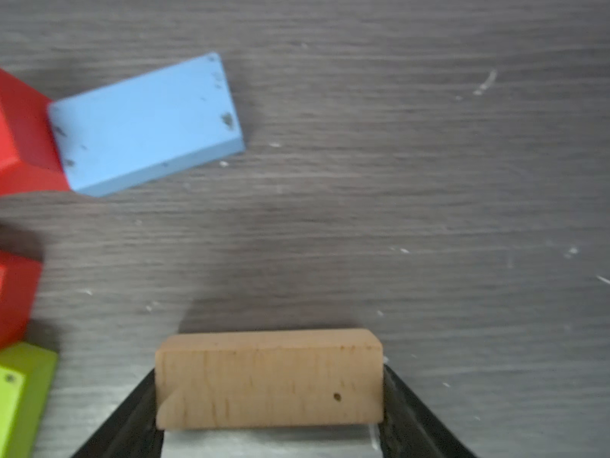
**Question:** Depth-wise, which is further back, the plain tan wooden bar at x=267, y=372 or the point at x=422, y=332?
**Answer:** The point at x=422, y=332

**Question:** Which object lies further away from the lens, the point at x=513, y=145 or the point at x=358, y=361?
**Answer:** The point at x=513, y=145

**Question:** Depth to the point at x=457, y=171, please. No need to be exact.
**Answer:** Around 11 cm

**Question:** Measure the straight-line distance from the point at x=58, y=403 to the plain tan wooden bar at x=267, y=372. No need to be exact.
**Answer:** Around 9 cm

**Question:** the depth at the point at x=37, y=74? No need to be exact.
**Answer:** Around 9 cm

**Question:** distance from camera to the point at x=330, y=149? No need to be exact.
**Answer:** Around 10 cm

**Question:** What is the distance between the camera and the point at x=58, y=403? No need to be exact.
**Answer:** Around 9 cm

